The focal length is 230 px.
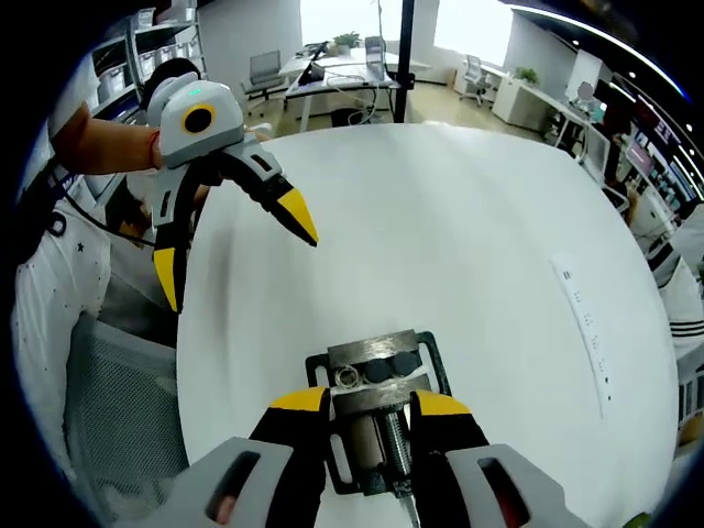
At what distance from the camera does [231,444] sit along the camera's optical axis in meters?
0.052

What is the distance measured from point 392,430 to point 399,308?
136 millimetres

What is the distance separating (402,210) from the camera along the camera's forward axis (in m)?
0.338

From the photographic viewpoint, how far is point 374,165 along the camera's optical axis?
0.397 metres

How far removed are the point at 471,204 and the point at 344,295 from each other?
26.5 cm

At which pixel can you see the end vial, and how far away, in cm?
(347, 377), 18.2 cm

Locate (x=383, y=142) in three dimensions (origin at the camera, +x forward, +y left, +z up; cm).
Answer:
(44.4, -4.4, 29.5)

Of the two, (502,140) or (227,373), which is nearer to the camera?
(227,373)

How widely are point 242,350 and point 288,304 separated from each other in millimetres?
79

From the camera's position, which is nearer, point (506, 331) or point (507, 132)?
point (506, 331)

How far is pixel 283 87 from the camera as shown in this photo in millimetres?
2817

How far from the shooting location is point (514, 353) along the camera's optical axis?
9.09 inches

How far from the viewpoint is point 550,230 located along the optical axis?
0.335m

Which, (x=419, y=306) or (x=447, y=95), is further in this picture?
(x=447, y=95)

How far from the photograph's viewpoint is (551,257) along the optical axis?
0.303m

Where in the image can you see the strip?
[583, 319]

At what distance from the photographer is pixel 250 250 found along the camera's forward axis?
0.990ft

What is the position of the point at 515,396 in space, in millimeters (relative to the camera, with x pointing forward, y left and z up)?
(205, -179, -140)

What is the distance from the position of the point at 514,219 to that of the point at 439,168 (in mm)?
171
